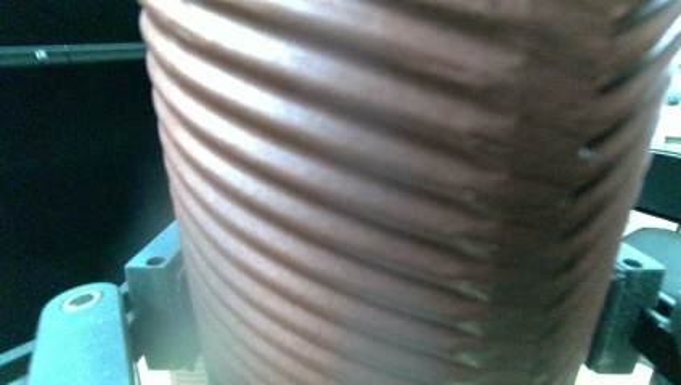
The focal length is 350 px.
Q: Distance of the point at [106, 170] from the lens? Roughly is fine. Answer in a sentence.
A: The point at [106, 170] lies at roughly 98cm from the camera.
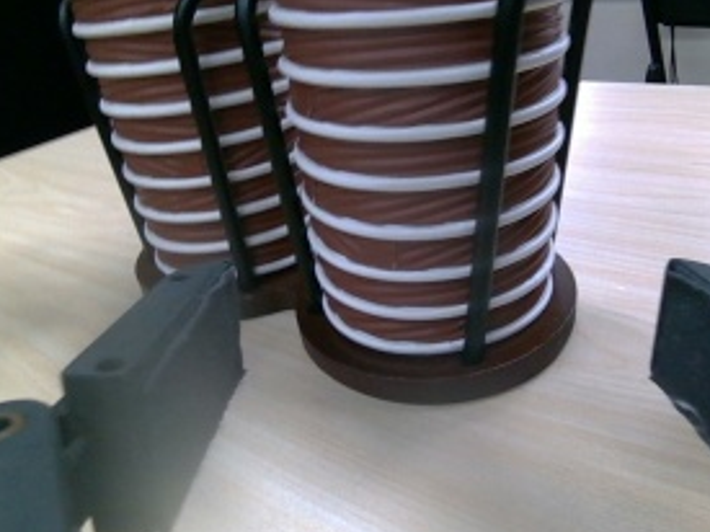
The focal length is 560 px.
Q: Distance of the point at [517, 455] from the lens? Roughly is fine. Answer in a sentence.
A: The point at [517, 455] lies at roughly 16cm from the camera.
